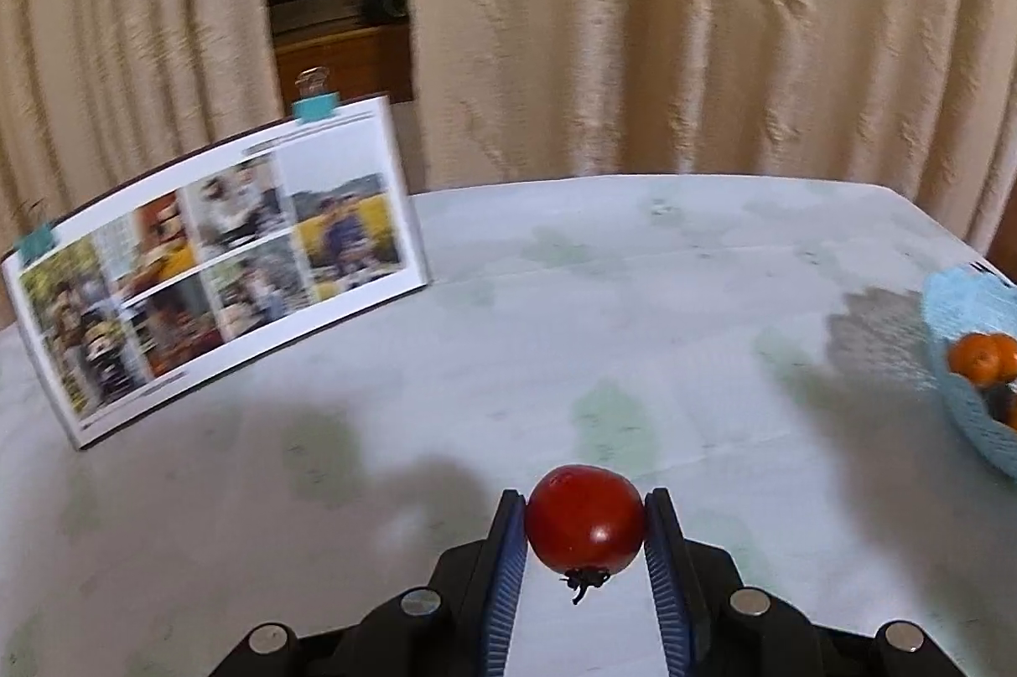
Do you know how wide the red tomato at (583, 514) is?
About 1.1 inches, judging by the image.
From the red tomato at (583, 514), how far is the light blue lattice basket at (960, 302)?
Looks like 14.3 inches.
